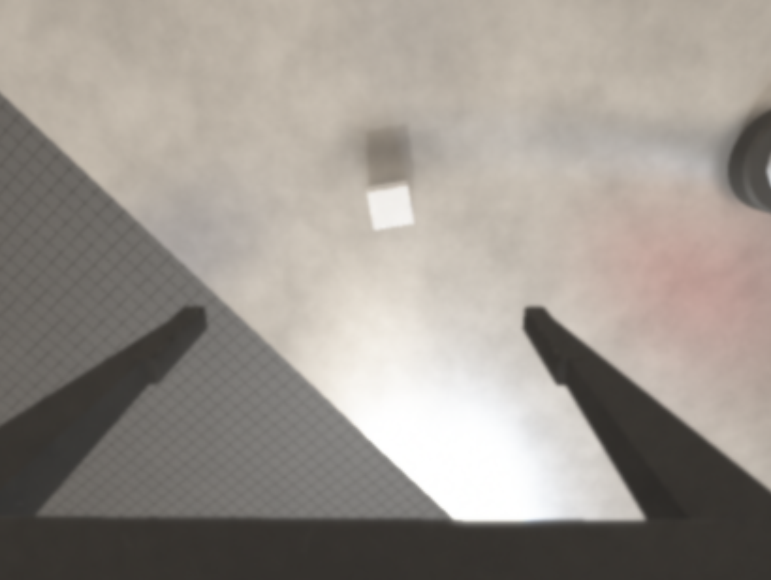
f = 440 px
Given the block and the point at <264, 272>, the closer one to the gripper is the block.
